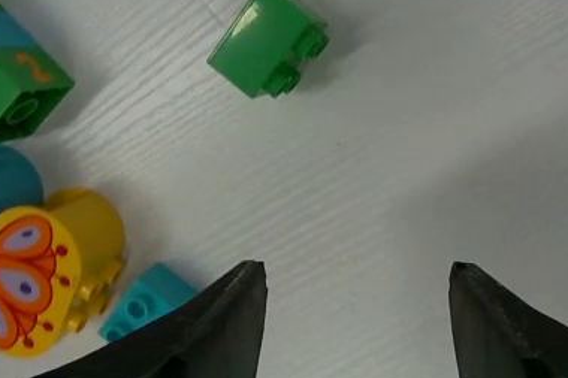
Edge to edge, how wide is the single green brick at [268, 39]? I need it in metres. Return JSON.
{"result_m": 0.028}
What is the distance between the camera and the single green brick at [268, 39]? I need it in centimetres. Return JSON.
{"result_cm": 18.2}
